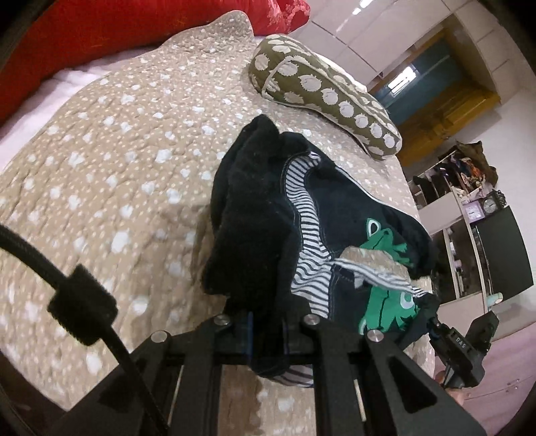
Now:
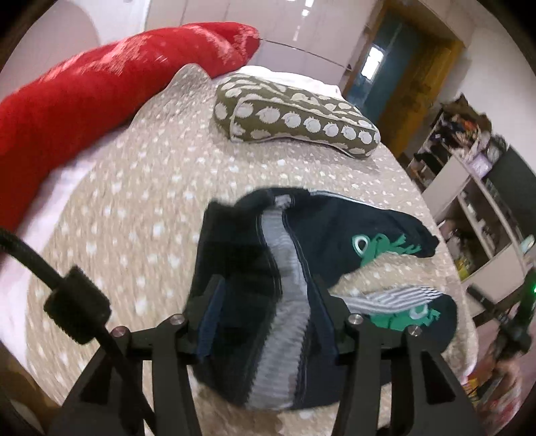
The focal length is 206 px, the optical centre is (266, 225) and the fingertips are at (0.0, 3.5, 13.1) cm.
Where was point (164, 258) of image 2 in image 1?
[162, 190]
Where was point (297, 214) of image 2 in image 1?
[318, 180]
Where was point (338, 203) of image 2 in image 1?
[354, 191]
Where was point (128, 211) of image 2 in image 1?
[133, 127]
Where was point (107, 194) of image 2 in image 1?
[114, 103]
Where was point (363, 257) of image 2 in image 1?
[368, 241]
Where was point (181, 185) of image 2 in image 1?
[201, 118]
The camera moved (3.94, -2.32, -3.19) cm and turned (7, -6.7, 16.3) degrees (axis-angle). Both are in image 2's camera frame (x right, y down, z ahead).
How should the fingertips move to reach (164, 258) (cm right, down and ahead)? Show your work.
Match in image 1: (162, 190)
Lens distortion: too large to triangulate
Estimated depth ≈ 20.7 cm
Right of the camera ≈ -11.4 cm
Down from the camera ≈ 3.7 cm
From the fingertips = (right, down, depth) − fingertips = (-11.4, 3.7, 20.7) − (0.0, 3.5, 13.1) = (-11.4, 0.2, 7.6) cm
Between the fingers? no
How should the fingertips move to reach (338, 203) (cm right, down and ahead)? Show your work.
Match in image 1: (354, 191)
Lens distortion: too large to triangulate
Estimated depth ≈ 32.1 cm
Right of the camera ≈ 11.6 cm
Down from the camera ≈ -3.5 cm
From the fingertips = (right, down, depth) − fingertips = (11.6, -3.5, 32.1) − (0.0, 3.5, 13.1) = (11.6, -7.0, 19.0) cm
Between the fingers? no
